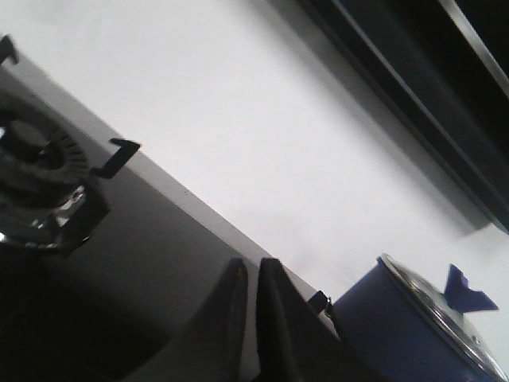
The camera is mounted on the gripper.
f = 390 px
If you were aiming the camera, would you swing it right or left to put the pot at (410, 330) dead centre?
right
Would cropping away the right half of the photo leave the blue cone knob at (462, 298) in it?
no
